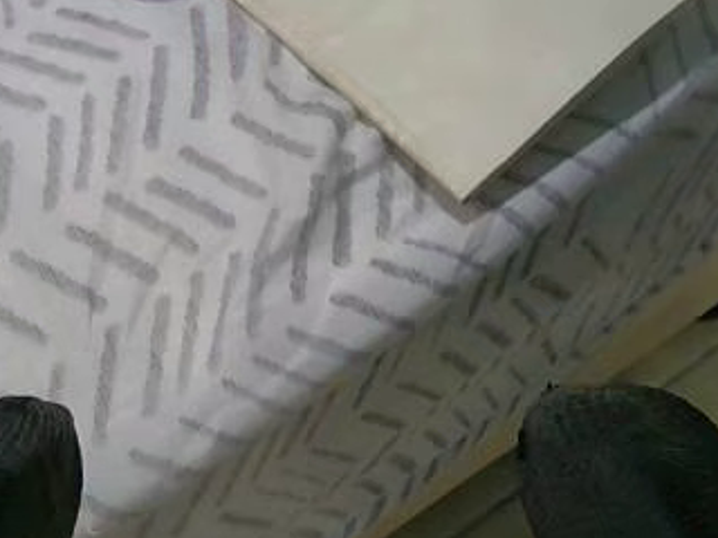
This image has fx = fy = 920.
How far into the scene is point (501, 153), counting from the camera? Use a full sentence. The z-distance from the camera to point (501, 153) is 271 mm.
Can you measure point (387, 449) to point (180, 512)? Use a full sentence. The vector from point (387, 449) to point (180, 512) has a length of 98 mm.
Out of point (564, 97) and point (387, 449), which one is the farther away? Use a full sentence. Measured from the camera, the farther of point (564, 97) and point (387, 449) is point (387, 449).
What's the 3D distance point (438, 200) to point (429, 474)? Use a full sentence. A straight line from point (438, 200) to point (429, 474) would be 194 mm long.
